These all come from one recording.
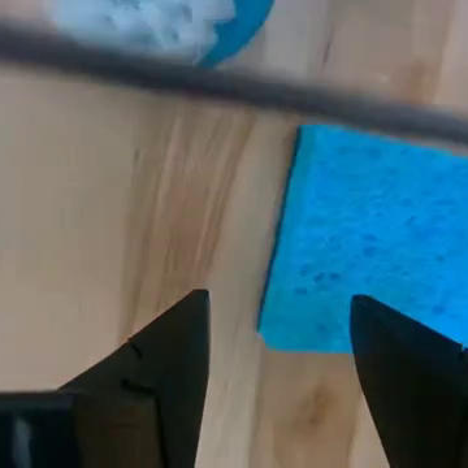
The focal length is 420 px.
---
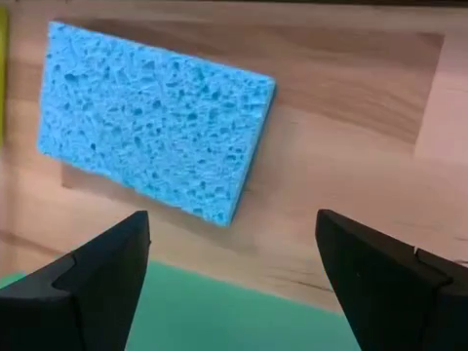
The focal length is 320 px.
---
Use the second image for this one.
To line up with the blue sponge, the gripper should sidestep left.
